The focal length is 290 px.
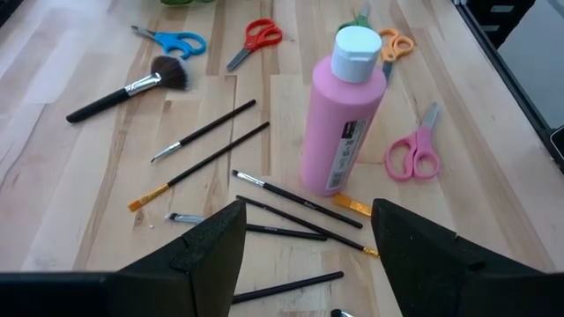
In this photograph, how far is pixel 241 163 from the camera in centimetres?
31.0

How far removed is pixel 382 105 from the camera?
35.9cm

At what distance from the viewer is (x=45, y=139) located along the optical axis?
322 millimetres

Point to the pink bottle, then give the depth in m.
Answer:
[343,114], 0.188 m

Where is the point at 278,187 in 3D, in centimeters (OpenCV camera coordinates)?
(-0.7, 2.7, 29.0)

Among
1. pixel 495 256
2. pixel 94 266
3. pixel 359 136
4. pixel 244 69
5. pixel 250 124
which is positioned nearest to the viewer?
pixel 495 256

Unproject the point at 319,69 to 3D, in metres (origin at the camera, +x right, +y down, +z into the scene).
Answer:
(0.023, -0.061, 0.190)

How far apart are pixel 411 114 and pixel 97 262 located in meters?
0.370

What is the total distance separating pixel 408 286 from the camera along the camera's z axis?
82 millimetres

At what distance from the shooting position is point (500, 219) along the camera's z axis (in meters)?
0.280

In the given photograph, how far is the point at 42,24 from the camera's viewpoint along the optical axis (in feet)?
1.429

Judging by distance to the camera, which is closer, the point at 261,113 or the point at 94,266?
the point at 94,266

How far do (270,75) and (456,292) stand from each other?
1.175 ft

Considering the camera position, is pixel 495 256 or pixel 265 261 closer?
pixel 495 256

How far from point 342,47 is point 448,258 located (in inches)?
5.19

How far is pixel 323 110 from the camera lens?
7.61 inches

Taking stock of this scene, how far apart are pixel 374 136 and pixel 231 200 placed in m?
0.178

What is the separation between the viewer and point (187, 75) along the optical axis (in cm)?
37.1
